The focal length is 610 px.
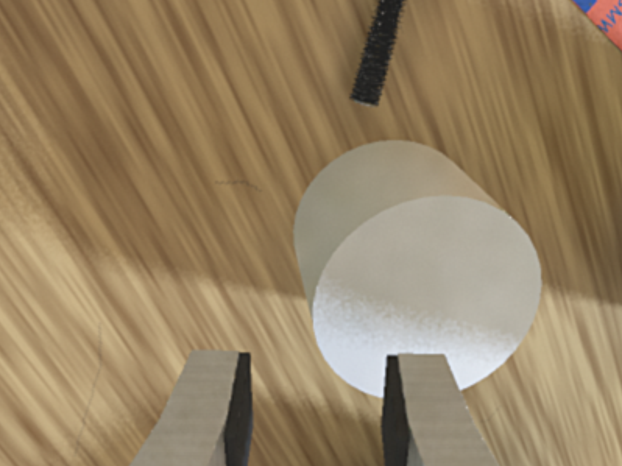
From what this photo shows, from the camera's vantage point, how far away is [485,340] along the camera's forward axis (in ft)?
0.47

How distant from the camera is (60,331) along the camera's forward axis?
0.566ft

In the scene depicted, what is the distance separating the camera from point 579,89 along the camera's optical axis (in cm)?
16.1

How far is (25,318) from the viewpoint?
0.556ft

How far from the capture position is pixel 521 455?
0.22 metres

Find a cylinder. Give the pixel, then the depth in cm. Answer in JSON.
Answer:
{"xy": [412, 265], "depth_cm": 13.2}

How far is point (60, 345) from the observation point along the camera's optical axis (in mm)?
174

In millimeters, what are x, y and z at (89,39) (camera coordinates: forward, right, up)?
(140, -52, 45)

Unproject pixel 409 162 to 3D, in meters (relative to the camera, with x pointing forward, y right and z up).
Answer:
(0.144, 0.024, 0.017)

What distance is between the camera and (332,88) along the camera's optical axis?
15.2cm

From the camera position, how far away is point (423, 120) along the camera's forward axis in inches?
6.28
